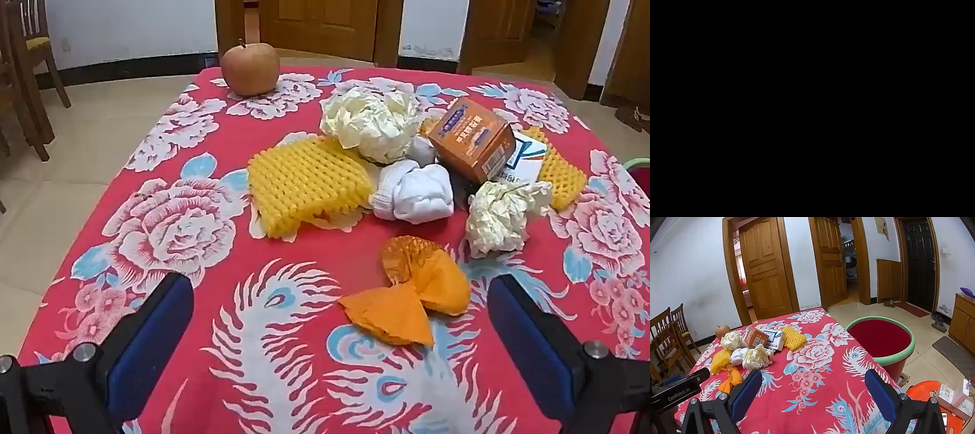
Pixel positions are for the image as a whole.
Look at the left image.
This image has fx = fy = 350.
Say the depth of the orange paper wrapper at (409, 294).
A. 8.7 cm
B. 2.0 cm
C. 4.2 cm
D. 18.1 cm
D
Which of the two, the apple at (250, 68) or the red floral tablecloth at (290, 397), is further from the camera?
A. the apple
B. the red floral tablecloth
A
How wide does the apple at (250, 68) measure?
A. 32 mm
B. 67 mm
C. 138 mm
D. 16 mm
B
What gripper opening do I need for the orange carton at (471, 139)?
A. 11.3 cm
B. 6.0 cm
B
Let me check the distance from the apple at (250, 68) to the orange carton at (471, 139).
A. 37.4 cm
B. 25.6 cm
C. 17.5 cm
B
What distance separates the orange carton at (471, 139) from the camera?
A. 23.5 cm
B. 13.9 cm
A
